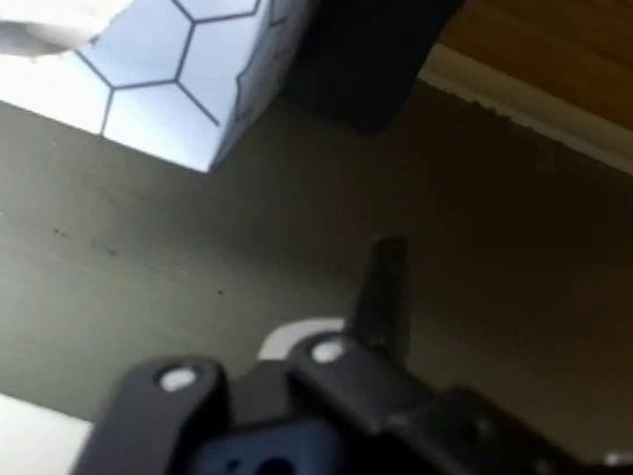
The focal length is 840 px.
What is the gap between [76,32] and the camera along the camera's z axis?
195 millimetres

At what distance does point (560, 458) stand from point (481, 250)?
44.9 cm

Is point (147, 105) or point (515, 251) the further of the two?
point (515, 251)

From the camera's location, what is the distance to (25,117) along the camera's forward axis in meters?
0.444

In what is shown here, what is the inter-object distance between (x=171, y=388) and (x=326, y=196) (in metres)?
0.394

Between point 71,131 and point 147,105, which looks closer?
point 147,105

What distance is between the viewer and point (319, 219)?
0.473 metres

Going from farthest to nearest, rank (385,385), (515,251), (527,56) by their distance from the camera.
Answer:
(527,56) → (515,251) → (385,385)

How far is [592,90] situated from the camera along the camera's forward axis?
97.6 centimetres

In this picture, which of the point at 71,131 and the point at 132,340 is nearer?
the point at 132,340

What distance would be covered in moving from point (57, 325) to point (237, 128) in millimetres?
149

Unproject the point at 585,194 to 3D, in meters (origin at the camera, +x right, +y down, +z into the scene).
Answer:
(0.244, -0.039, 0.737)

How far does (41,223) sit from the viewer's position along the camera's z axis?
37.3 cm

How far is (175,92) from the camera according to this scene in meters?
0.196

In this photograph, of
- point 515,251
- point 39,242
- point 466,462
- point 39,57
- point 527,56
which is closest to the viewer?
point 466,462

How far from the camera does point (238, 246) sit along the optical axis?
416mm

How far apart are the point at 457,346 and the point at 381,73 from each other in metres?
0.158

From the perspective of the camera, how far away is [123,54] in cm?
19.4

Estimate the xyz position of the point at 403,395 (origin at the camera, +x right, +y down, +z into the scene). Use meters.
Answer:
(0.011, 0.019, 0.103)

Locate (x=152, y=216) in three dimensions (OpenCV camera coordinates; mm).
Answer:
(-74, -10, 410)

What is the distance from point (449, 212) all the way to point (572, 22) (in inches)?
19.57

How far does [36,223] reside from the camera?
37.1 cm

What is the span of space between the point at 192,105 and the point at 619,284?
18.05 inches
